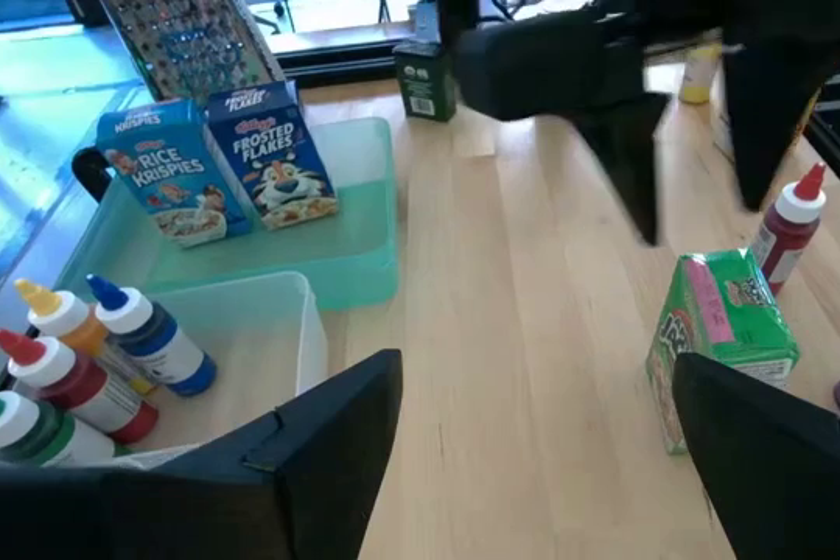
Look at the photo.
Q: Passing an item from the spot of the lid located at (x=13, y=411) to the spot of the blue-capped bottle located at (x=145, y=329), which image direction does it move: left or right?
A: right
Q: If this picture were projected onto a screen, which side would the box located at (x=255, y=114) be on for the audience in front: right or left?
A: left
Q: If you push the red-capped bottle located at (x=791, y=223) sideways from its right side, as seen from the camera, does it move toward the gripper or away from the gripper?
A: toward the gripper
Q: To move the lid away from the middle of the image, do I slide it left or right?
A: left
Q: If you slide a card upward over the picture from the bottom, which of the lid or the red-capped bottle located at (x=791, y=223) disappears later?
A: the red-capped bottle
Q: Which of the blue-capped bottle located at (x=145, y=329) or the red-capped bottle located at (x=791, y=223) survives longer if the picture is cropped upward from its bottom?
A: the red-capped bottle
